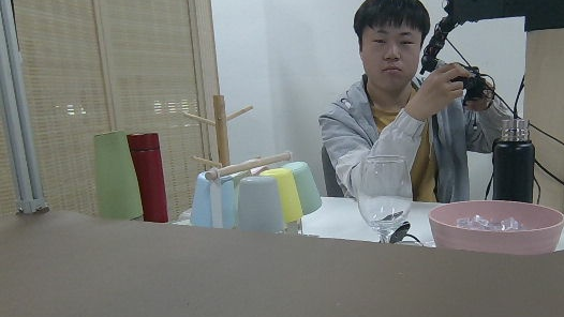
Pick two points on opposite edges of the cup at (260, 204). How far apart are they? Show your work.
True span ≈ 6.3 cm
Opposite edges: (238, 204), (280, 204)
Span in the image = 280 - 238 = 42 px
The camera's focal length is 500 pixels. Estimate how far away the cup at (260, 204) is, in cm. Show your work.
Depth = focal length × true span / span in the image = 500 × 6.3 / 42 = 75.0 cm
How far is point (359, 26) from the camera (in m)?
1.38
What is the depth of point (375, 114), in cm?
147.5
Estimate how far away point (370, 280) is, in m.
0.49
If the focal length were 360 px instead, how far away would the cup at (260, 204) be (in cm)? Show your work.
Depth = focal length × true span / span in the image = 360 × 6.3 / 42 = 54.0 cm
